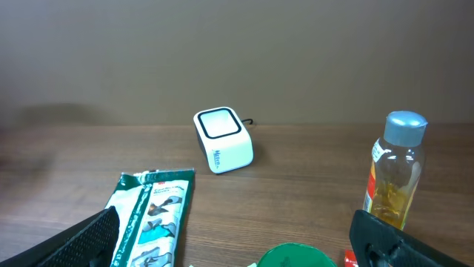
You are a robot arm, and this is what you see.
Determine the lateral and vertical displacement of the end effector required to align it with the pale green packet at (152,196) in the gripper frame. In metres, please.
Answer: 0.135 metres to the left / 0.182 metres down.
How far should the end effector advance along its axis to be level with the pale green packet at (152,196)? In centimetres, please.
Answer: Approximately 23.7 centimetres.
